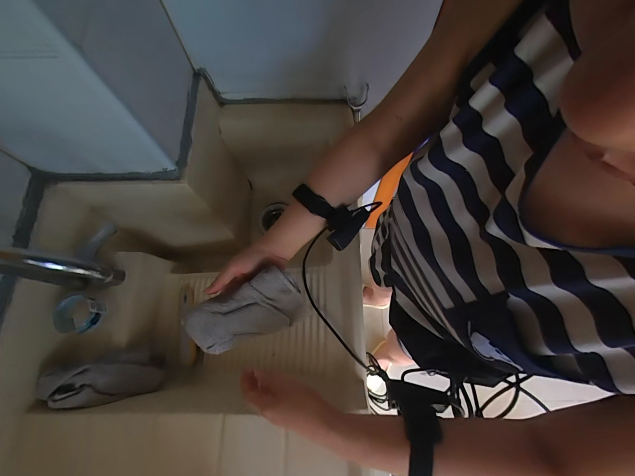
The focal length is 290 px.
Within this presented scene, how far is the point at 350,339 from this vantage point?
21.24 inches

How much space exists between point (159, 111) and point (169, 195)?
11.39 inches

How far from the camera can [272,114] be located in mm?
701

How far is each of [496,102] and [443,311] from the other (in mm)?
231

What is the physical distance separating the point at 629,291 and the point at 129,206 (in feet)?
2.389

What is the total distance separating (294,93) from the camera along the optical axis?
67.9 centimetres

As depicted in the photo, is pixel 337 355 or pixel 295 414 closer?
pixel 295 414

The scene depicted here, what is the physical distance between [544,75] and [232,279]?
0.400 meters

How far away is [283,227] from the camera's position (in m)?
0.445

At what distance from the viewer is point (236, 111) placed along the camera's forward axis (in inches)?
27.05

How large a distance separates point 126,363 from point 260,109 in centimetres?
59.8

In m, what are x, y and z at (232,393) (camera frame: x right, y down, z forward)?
(-0.146, 0.266, 0.498)

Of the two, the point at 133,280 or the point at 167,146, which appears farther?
the point at 167,146

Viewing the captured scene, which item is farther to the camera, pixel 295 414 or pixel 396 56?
pixel 396 56

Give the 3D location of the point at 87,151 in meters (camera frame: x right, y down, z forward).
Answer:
(-0.371, -0.140, 0.471)

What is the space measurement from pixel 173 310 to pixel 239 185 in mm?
372

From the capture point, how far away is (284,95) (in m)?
0.688

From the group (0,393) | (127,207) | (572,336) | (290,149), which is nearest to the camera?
(572,336)

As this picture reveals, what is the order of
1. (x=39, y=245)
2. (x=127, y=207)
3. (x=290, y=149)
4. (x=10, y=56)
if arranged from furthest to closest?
(x=290, y=149) → (x=127, y=207) → (x=39, y=245) → (x=10, y=56)

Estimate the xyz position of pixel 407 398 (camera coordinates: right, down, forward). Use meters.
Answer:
(0.112, 0.199, 0.362)

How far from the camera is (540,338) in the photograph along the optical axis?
0.808 ft

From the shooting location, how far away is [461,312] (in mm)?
318

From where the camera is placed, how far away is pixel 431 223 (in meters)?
0.329
